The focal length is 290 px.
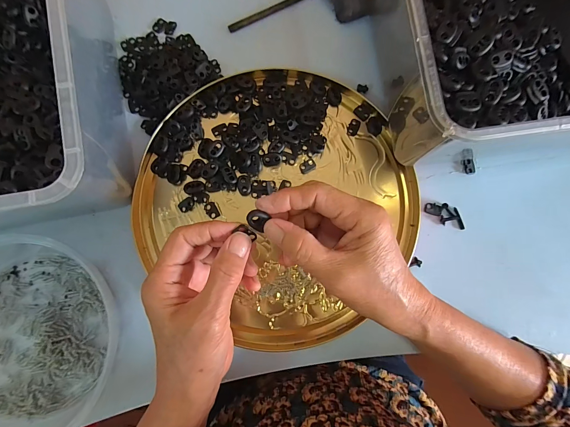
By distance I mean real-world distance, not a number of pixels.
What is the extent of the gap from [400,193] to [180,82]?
0.897 feet

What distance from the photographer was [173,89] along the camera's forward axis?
12.52 inches

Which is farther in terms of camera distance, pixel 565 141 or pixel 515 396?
pixel 565 141

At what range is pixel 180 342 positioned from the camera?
0.187 meters

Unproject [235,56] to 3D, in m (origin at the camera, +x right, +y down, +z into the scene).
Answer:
(-0.059, -0.190, 0.346)

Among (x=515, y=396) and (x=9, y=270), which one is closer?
(x=515, y=396)

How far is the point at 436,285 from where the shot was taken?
0.312 metres

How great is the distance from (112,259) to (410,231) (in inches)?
12.74

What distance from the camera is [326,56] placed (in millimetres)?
350

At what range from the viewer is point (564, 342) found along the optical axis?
0.969 feet

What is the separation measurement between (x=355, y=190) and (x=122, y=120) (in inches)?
10.66

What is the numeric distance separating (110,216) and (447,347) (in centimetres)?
34.5

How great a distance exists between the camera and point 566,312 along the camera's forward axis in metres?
0.300

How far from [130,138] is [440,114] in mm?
305

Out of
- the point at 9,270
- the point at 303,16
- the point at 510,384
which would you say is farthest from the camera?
the point at 303,16

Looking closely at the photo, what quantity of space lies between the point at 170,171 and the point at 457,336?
30.2cm

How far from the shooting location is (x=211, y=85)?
0.324 metres

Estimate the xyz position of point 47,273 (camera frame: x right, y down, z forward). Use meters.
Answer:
(-0.247, 0.062, 0.298)

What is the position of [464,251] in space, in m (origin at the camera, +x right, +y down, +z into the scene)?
(0.197, 0.042, 0.316)

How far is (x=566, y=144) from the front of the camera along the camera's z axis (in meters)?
0.318

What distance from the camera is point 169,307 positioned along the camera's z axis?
193mm

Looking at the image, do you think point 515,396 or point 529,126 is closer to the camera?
point 529,126

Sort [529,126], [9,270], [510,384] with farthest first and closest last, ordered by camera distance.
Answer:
[9,270] → [510,384] → [529,126]
